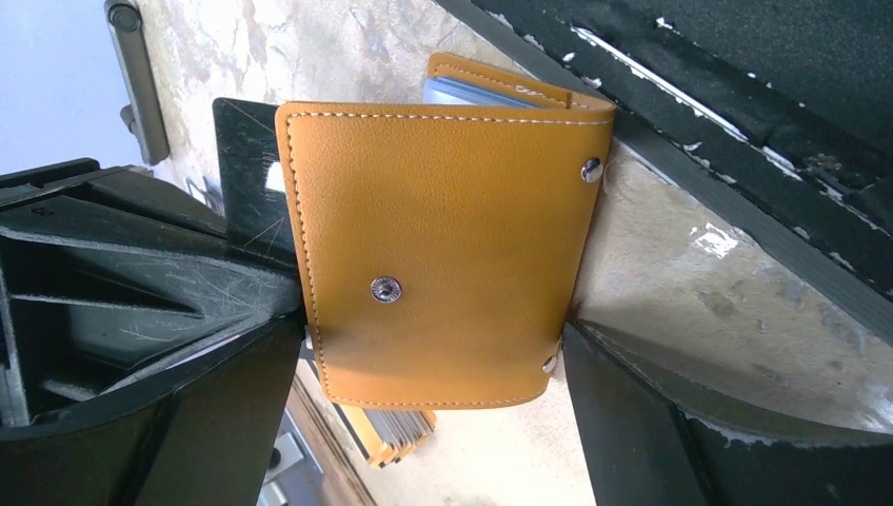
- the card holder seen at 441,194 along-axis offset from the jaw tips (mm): 8
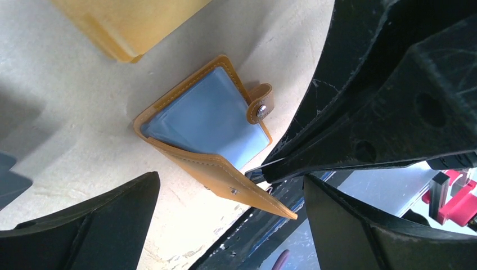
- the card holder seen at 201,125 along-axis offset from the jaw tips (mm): 43
